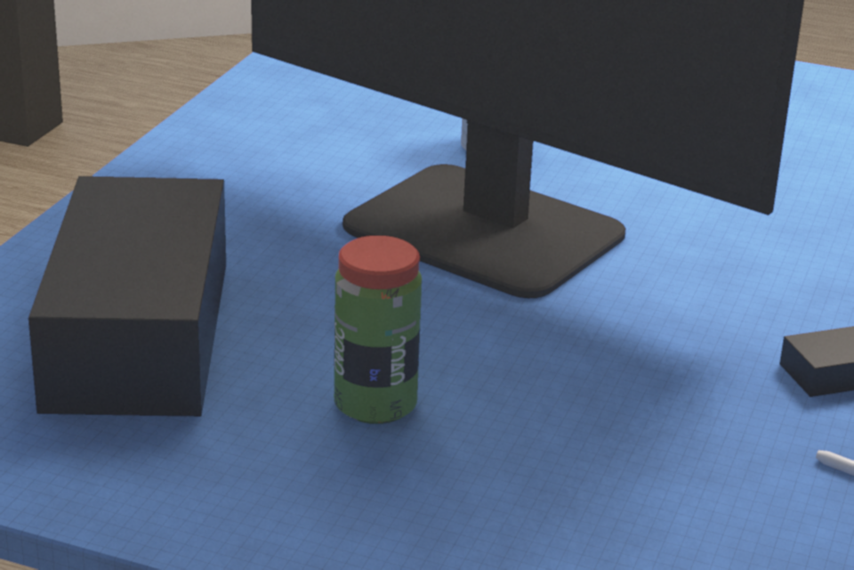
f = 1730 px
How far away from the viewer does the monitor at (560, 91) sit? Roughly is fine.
Around 5 feet
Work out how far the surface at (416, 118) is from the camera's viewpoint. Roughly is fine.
Around 6 feet
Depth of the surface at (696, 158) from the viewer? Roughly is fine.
Around 5 feet
